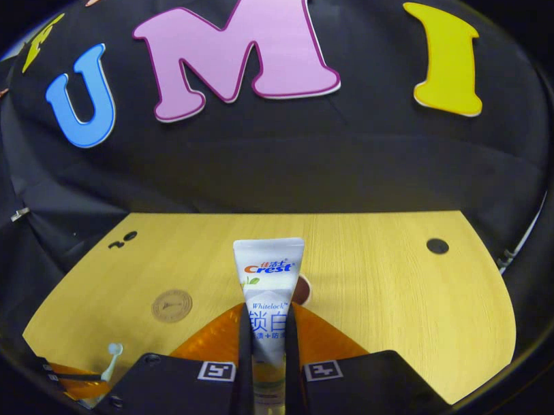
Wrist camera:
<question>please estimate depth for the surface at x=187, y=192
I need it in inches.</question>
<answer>Roughly 22.1 inches.</answer>
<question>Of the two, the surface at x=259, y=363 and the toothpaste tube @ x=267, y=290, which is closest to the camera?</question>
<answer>Should be the surface at x=259, y=363.</answer>
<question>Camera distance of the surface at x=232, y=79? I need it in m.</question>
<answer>Approximately 0.318 meters.</answer>
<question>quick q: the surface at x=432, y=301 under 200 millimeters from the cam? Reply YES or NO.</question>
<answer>NO.</answer>
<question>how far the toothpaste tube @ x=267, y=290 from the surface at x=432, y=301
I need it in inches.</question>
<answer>They're about 12.9 inches apart.</answer>
